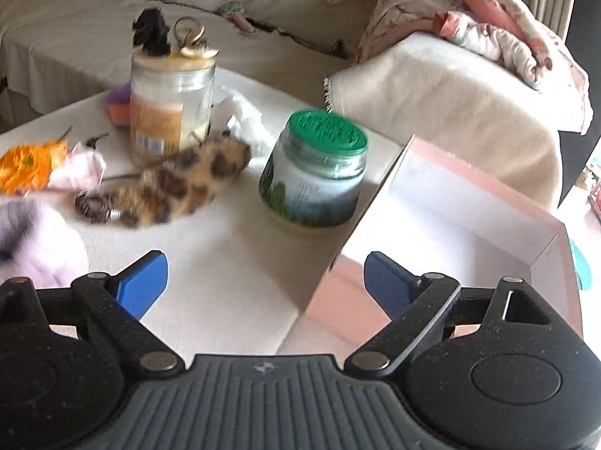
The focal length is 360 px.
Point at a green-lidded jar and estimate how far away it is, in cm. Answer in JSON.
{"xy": [311, 179], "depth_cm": 26.4}
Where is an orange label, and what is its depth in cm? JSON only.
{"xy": [156, 125], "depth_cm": 29.5}
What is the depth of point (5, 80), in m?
0.879
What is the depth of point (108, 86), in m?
0.656
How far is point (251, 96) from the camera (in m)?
0.487
